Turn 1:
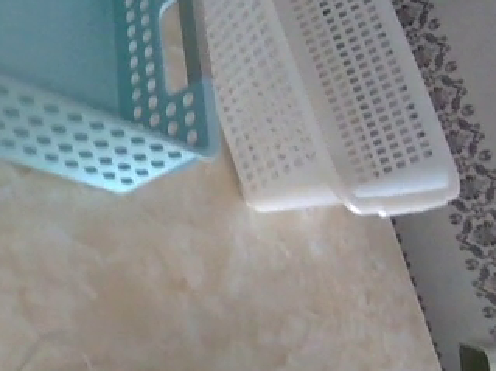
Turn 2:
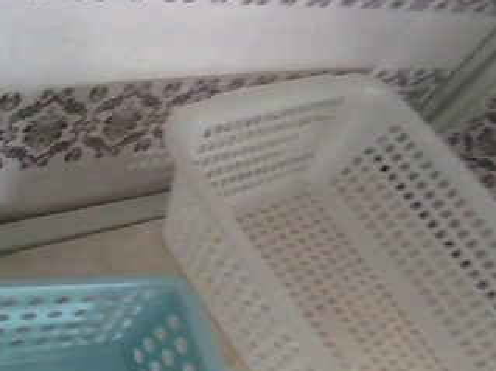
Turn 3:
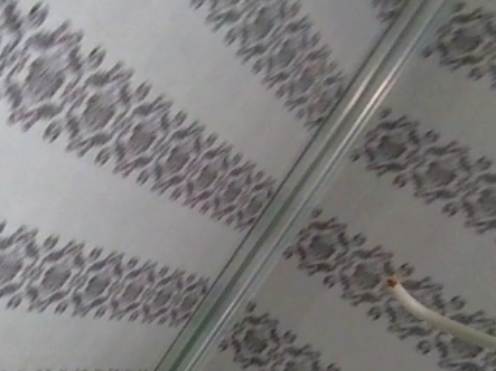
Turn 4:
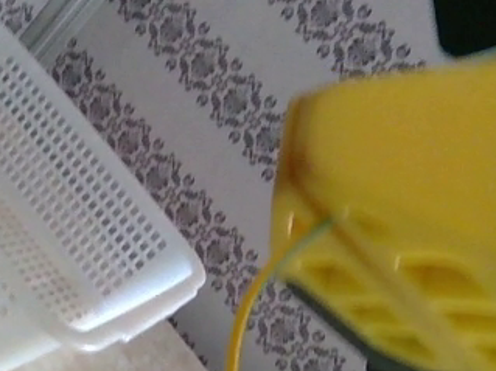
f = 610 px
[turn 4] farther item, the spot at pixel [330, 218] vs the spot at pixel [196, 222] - The spot at pixel [196, 222].
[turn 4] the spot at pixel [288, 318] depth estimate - 71.2 cm.
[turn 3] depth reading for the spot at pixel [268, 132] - 63.7 cm.
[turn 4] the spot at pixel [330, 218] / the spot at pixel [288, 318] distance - 63.8 cm.
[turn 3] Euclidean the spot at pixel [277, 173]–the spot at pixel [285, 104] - 9.1 cm.
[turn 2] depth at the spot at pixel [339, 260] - 54.3 cm.
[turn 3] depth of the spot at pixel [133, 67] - 43.5 cm.
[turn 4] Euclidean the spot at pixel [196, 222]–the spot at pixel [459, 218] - 66.4 cm.
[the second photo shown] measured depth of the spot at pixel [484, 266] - 52.5 cm.
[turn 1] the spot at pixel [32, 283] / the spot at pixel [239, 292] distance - 19.2 cm.
